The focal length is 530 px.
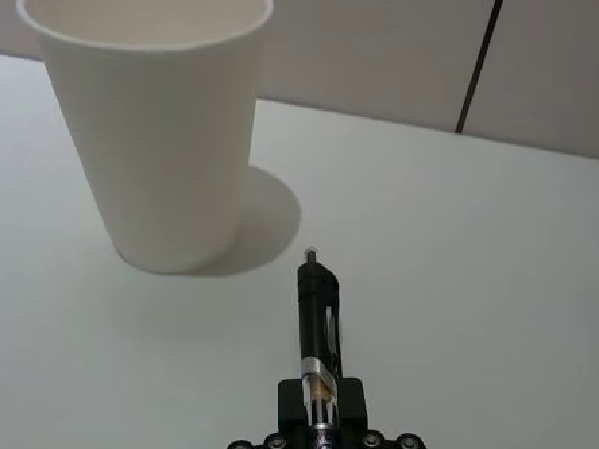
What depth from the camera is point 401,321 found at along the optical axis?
243 mm

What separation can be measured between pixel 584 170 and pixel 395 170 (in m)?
0.123

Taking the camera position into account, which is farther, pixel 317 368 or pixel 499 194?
pixel 499 194

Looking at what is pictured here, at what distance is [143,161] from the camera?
0.200 meters

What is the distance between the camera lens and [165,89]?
0.577ft

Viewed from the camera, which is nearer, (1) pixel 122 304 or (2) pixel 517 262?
(1) pixel 122 304

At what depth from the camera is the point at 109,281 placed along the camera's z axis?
0.250 m

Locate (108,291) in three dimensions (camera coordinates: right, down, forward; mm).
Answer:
(-88, 31, 246)

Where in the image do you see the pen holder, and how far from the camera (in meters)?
(155, 128), 0.188 meters

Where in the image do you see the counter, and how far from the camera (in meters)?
(526,290), 0.262 meters

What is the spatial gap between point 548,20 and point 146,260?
0.261m

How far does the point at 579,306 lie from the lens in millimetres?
256

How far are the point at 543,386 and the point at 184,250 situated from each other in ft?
0.551

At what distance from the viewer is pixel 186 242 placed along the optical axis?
239 millimetres

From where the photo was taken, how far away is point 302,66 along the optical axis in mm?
362

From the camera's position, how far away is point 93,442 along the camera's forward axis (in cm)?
19.3

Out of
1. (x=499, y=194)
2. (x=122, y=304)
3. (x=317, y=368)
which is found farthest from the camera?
(x=499, y=194)

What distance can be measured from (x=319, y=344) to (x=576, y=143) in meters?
0.271

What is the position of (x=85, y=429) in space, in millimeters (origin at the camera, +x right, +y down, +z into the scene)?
(-80, 77, 197)
